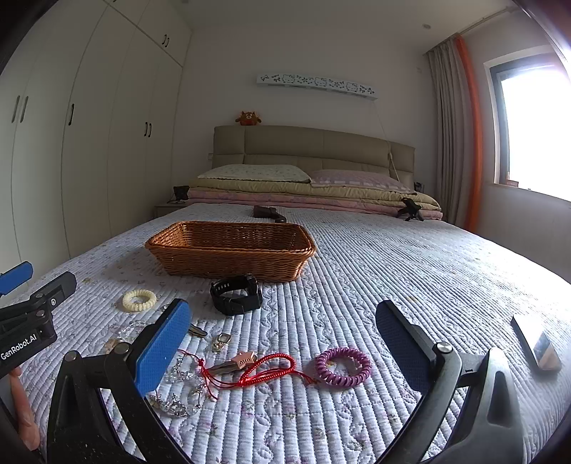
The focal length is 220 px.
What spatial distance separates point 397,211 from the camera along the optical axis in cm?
128.7

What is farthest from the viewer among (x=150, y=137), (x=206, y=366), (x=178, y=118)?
(x=178, y=118)

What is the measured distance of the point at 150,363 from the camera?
0.061 metres

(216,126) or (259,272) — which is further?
(216,126)

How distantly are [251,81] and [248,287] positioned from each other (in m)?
2.142

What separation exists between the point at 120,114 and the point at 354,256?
167.9 centimetres

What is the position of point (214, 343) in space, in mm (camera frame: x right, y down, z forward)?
(-76, 116, 211)

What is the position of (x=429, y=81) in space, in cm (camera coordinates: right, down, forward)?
(168.6, -181.3, 162.1)

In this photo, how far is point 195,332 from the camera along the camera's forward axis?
22.1cm

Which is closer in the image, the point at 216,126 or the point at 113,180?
the point at 113,180

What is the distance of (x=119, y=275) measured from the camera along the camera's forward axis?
0.315 m

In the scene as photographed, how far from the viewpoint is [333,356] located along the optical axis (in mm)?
197

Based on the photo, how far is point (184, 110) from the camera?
177.8 centimetres

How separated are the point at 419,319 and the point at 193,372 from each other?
0.293m

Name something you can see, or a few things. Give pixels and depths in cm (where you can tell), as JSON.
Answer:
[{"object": "brown wicker basket", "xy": [232, 250]}, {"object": "pink charm", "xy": [243, 360], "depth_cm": 18.3}, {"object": "purple coil hair tie", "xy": [343, 366]}, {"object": "small black tripod", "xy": [410, 209], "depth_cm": 119.9}, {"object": "cream coil hair tie", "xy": [139, 301]}, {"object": "black watch", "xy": [236, 294]}]

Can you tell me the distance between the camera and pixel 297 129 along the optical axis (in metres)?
1.739

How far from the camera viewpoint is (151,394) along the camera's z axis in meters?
0.128

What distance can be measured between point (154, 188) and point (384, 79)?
250.7cm
